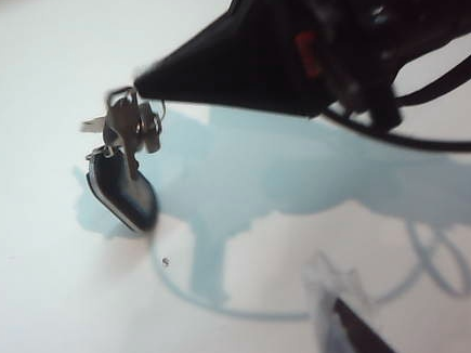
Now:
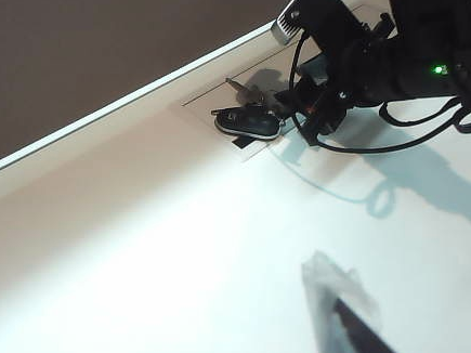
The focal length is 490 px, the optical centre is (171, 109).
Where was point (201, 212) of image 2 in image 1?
out of view
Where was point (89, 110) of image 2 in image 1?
out of view
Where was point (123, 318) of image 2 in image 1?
[54, 31]
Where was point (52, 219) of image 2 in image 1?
out of view
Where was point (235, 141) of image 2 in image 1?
out of view
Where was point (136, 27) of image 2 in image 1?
out of view
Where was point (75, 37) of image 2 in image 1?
out of view
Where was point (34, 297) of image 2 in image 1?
out of view
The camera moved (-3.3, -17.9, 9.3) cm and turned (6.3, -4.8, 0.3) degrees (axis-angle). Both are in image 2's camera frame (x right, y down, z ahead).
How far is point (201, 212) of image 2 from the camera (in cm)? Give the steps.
Same point in image 1: out of view, so can't triangulate
Estimated depth ≈ 44.9 cm
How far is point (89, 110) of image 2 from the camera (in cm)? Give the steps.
Same point in image 1: out of view, so can't triangulate
Estimated depth ≈ 51.9 cm
